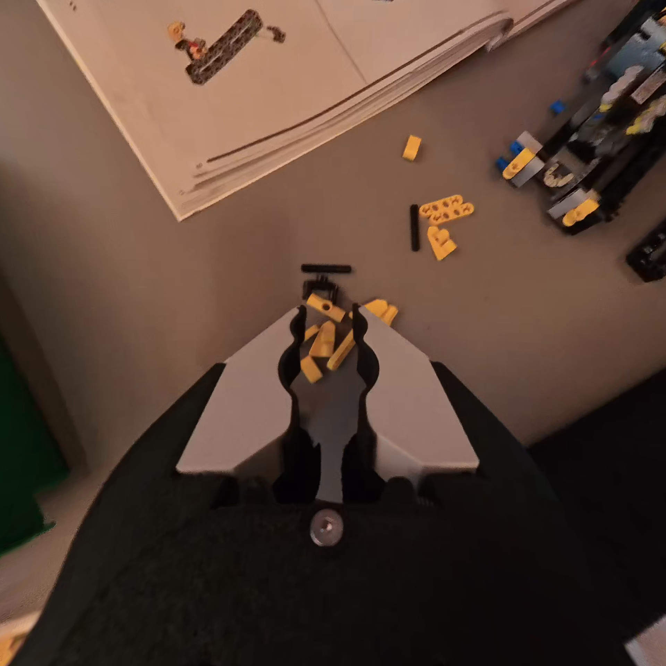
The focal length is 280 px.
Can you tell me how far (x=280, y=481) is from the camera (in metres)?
0.162

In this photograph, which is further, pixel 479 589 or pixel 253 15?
pixel 253 15

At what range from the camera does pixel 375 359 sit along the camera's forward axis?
0.319 ft

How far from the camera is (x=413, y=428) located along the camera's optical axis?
2.84 inches

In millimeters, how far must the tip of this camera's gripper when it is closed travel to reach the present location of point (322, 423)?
71

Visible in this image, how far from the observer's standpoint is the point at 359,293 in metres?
0.180

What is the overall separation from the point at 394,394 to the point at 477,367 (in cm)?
12.3

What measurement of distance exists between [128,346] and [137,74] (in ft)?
0.590

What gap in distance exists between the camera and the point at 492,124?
20.1 centimetres

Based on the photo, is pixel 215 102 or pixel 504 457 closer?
pixel 504 457

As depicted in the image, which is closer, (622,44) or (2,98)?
(2,98)

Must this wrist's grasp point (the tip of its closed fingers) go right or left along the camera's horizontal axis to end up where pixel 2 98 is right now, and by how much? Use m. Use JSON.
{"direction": "left", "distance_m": 0.210}

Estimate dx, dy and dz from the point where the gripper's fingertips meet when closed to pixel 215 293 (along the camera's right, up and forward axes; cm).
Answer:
(-7.3, 1.0, 2.1)

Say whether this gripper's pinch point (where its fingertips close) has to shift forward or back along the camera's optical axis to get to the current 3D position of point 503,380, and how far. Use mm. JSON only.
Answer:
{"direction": "forward", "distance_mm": 27}

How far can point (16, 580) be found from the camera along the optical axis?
0.147 meters

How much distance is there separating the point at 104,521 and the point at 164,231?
0.169 meters

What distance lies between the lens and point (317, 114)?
189mm

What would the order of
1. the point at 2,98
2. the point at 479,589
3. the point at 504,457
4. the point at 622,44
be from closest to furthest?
the point at 479,589, the point at 504,457, the point at 2,98, the point at 622,44

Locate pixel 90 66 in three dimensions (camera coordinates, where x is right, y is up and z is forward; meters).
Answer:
(-0.159, 0.175, 0.183)

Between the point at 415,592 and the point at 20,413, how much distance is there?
20.2cm

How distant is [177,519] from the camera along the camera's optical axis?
0.054 m

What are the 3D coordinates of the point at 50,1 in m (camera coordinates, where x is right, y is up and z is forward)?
(-0.187, 0.220, 0.185)

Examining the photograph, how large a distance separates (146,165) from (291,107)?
102 millimetres

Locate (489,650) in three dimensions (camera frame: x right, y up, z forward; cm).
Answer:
(2.1, -4.3, 3.8)

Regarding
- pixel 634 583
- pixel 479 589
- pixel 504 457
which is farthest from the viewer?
pixel 634 583

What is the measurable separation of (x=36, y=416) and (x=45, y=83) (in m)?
0.210

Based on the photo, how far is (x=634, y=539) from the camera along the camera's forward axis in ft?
0.497
